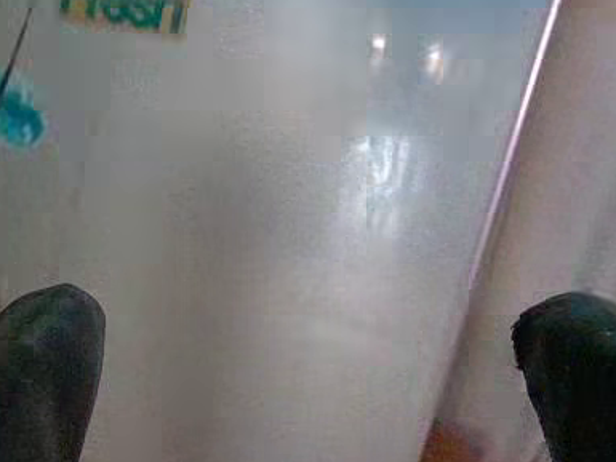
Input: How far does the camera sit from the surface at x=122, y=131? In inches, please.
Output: Roughly 19.8 in.
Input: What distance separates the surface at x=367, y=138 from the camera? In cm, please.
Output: Roughly 44.5 cm from the viewpoint.
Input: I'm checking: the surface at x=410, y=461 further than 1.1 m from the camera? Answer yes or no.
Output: no
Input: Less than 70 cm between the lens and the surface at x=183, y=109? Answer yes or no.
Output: yes
